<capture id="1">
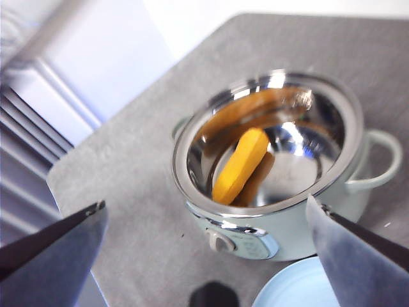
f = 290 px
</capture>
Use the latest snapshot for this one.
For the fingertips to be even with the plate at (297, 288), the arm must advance 14.7 cm.
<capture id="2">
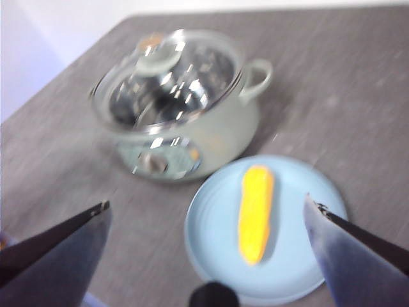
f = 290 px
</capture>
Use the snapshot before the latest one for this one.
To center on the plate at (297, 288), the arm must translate right.
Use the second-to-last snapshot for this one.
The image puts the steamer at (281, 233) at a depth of 30.5 cm.
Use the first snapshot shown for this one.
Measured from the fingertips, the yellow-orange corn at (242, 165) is 27.7 cm away.
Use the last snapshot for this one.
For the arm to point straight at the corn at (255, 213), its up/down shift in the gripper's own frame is 12.7 cm down.
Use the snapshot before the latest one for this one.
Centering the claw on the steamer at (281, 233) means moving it 7.6 cm right and 11.8 cm down.
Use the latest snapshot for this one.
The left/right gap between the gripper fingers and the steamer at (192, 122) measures 2.1 cm left.
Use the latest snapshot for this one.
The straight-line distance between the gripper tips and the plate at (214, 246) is 26.3 cm.
